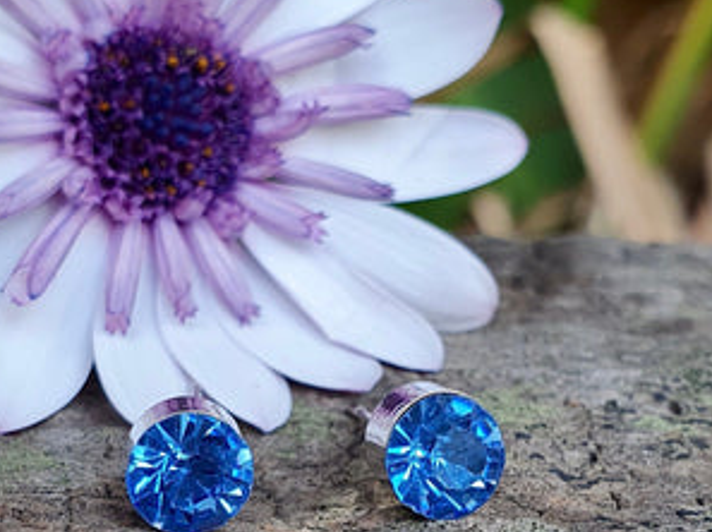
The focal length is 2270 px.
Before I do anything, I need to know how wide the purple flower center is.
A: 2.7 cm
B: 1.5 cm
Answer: B
